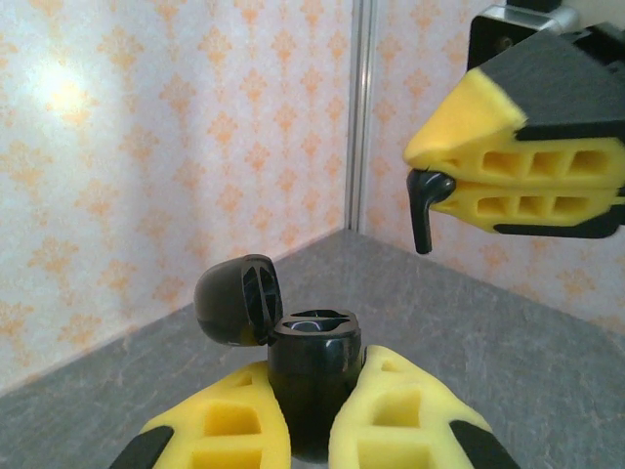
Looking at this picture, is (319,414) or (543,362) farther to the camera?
(543,362)

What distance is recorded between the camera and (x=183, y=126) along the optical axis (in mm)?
586

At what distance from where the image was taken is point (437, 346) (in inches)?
22.86

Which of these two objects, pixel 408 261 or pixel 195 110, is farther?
pixel 408 261

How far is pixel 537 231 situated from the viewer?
14.2 centimetres

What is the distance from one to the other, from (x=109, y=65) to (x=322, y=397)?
54.9cm

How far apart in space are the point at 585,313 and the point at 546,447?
1.137 feet

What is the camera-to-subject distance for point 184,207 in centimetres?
63.0

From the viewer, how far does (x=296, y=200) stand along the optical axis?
823mm

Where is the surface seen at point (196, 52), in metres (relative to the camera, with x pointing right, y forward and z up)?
(-0.165, 0.566, 0.271)

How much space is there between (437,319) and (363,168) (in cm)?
40.6

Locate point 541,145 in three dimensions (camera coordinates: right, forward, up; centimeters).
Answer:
(6.9, 11.3, 2.7)

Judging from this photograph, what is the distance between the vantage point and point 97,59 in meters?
0.476

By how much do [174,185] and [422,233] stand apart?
0.537 m

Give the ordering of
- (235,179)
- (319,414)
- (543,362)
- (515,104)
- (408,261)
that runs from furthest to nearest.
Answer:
(408,261) > (235,179) > (543,362) > (515,104) > (319,414)

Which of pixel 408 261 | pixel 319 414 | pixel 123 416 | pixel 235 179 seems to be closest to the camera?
pixel 319 414

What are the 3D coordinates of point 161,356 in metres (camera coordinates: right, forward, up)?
(-0.215, 0.562, -0.177)

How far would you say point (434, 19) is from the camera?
0.695 metres

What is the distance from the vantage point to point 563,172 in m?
0.118

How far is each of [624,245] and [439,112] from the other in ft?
2.183

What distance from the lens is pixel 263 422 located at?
0.064 metres

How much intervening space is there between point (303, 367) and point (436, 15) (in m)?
0.784

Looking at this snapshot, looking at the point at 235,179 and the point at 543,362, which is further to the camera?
the point at 235,179
